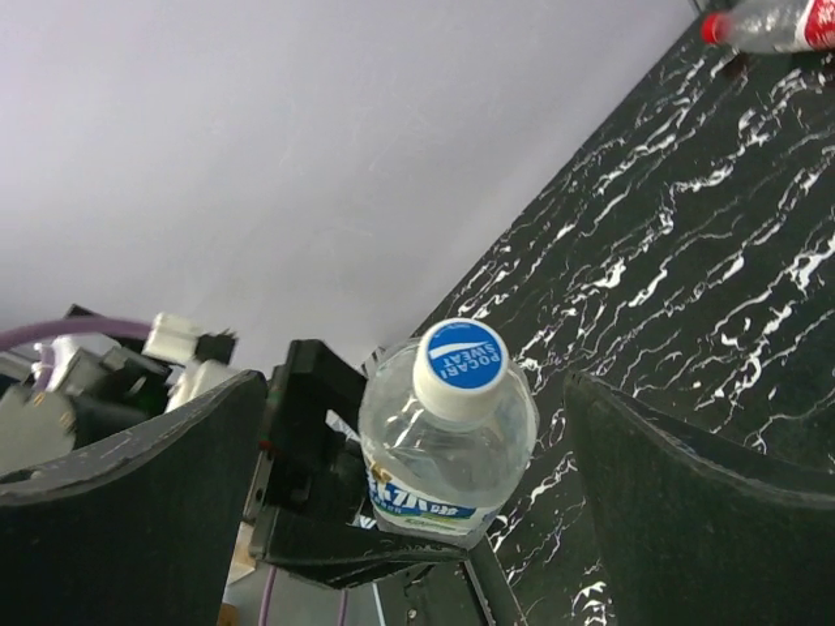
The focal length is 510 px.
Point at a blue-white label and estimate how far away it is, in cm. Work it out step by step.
Pixel: (465, 352)
Opposite edges: (428, 356), (501, 356)
Size in the image = 501 − 428 = 73 px
True size ≈ 2.4 cm
Depth = focal length × true size ÷ size in the image = 510 × 2.4 ÷ 73 = 16.8 cm
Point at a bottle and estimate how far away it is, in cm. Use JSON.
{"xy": [448, 411], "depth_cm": 16.3}
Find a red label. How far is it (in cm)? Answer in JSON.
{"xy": [813, 31], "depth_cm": 49.9}
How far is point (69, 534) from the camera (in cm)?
6.6
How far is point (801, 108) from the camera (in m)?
0.511
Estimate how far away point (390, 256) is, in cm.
81.3
